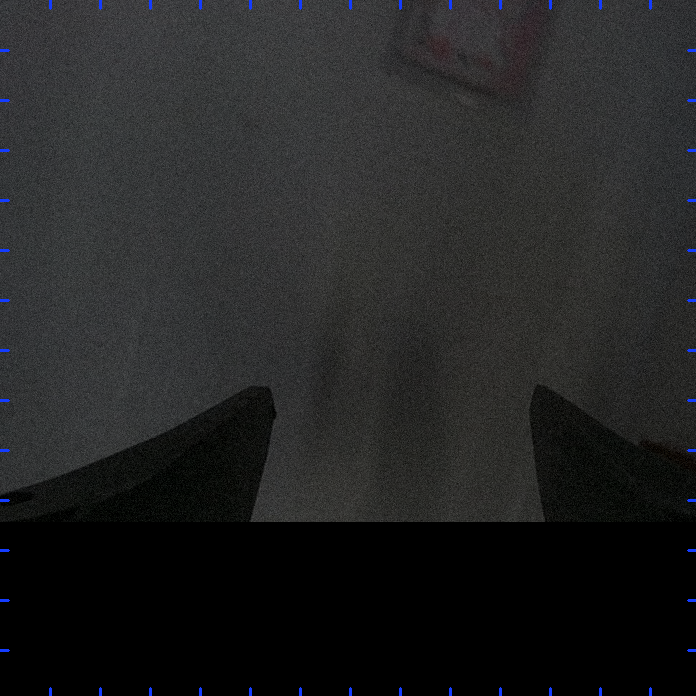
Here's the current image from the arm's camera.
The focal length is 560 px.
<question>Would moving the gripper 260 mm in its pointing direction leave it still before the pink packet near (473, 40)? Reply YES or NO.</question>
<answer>NO</answer>
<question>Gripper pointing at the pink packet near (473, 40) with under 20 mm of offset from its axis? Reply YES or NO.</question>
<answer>NO</answer>
